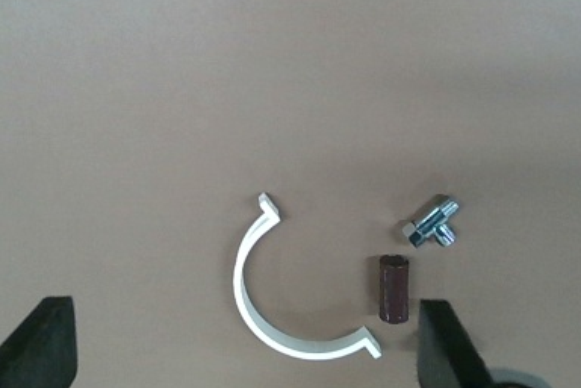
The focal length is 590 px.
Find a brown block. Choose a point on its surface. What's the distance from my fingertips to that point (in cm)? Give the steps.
Where the fingertips would meet: at (246, 333), depth ≈ 16.4 cm
Brown block: at (395, 288), depth ≈ 57.4 cm
Ahead = object depth - fingertip depth = 57.4 - 16.4 = 41.0 cm
Right of the fingertips ≈ 12.1 cm
Down from the fingertips ≈ 11.2 cm
Straight-line distance = √(ahead² + right² + down²) = √(41.0² + 12.1² + 11.2²) = 44.2 cm
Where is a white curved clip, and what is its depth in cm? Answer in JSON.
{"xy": [260, 326], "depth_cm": 59.0}
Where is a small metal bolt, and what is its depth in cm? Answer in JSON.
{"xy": [433, 223], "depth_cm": 57.0}
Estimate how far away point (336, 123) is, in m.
0.574
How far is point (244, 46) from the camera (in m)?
0.565
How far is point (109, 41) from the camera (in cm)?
56.6
